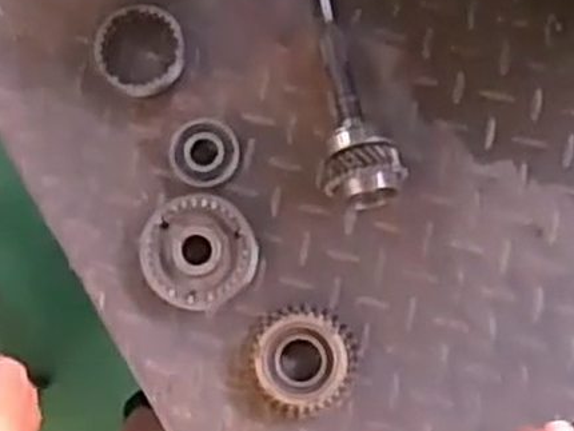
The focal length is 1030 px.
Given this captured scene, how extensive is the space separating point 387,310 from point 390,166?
10.2cm

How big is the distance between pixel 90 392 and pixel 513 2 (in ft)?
2.638

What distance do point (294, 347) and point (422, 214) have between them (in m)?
0.129

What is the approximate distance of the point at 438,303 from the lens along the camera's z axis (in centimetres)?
71.7

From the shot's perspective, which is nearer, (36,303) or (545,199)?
(545,199)

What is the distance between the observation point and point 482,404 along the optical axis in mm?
704

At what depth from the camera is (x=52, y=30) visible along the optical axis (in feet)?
2.518

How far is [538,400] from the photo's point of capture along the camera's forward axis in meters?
0.701

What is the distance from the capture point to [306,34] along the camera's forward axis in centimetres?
75.2

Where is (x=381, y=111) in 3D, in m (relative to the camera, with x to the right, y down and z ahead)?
(0.066, -0.073, 0.735)

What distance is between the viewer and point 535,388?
702 millimetres

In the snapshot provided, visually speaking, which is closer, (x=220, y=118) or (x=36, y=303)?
(x=220, y=118)

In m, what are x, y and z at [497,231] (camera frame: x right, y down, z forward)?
(0.145, 0.011, 0.721)

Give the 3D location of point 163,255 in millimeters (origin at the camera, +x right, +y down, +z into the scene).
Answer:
(-87, 28, 721)

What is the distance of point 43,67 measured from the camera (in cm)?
76.2

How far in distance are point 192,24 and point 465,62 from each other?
0.200 m

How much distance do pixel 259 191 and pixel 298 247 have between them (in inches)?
1.92

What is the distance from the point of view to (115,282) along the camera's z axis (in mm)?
734

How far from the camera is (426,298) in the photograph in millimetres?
719

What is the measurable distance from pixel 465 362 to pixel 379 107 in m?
0.187
